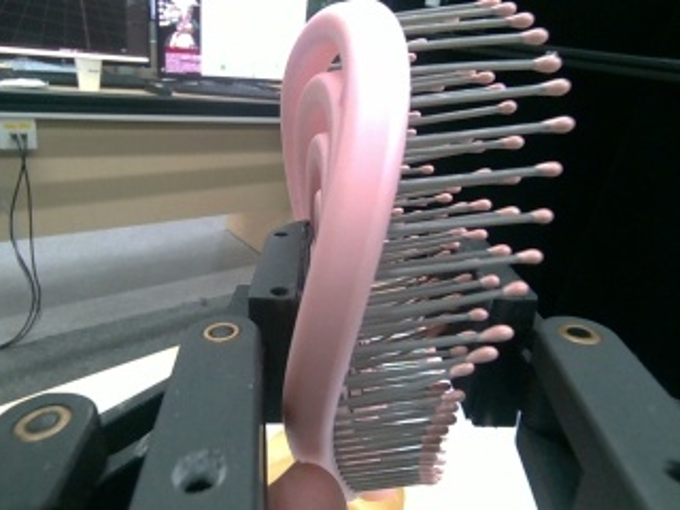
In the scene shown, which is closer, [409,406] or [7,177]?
[409,406]

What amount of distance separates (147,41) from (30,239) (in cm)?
82.1

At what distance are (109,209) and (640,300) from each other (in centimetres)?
148.4

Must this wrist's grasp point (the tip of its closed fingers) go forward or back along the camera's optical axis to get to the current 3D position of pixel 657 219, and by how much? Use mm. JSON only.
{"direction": "forward", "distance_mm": 924}

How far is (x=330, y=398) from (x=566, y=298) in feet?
4.208

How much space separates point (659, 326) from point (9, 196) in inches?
65.70

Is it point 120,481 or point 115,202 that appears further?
point 115,202

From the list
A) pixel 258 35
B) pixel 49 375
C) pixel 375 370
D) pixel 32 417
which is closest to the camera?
pixel 32 417

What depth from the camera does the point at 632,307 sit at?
3.634ft

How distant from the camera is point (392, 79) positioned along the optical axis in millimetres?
62

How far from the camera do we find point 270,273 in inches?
3.48

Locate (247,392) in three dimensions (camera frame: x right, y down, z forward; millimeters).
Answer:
(-12, 18, 61)

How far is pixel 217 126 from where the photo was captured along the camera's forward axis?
5.150 feet

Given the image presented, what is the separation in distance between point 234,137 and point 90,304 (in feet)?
2.612

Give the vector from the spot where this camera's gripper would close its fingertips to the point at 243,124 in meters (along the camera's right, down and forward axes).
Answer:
(-0.352, -0.469, 1.523)

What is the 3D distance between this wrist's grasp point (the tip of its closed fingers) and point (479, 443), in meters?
0.365

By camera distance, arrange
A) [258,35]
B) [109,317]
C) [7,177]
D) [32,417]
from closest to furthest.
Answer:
[32,417]
[7,177]
[109,317]
[258,35]

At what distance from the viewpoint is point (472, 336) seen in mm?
83

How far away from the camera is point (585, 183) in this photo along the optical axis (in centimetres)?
112.3

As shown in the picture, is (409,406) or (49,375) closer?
(409,406)

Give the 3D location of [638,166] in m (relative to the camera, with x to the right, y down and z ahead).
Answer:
(0.661, -0.196, 1.042)

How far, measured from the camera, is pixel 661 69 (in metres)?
0.964

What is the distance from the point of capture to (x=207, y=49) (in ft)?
5.814

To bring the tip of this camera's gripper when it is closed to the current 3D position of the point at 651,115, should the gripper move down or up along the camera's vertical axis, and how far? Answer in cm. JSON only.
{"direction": "up", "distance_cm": 30.1}

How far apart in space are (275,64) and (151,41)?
0.535 metres

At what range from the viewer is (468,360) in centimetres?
8.4

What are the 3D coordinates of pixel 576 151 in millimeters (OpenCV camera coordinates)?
(566, -247, 1120)
